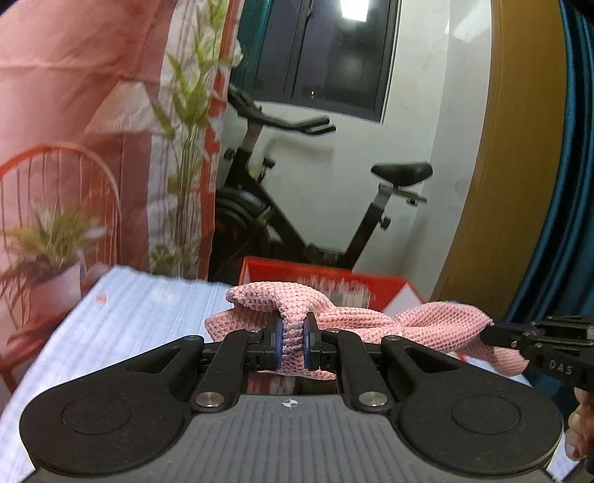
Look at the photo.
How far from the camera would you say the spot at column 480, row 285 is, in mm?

733 mm

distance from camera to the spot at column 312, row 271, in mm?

465 mm

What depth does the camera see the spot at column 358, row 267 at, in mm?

1450 mm

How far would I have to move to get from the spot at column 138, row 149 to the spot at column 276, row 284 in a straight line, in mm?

602 mm

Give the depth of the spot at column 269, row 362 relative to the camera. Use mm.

91 mm

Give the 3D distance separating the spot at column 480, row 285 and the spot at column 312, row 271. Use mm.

638 mm

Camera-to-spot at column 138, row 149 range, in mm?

563 mm

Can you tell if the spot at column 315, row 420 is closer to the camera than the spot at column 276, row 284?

yes

